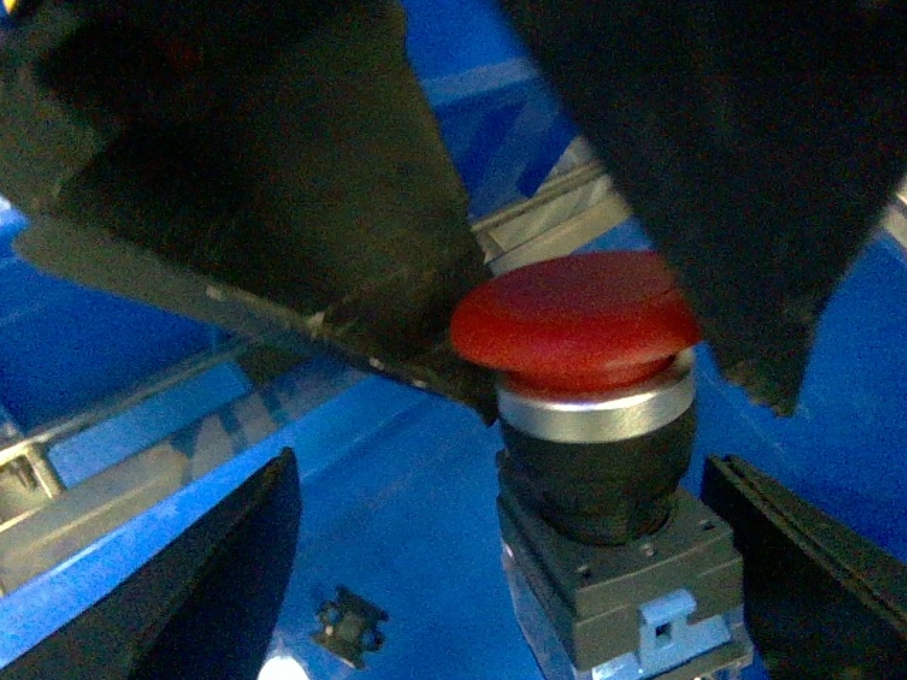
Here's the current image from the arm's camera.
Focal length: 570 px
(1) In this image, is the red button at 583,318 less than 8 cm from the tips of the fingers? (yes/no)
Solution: yes
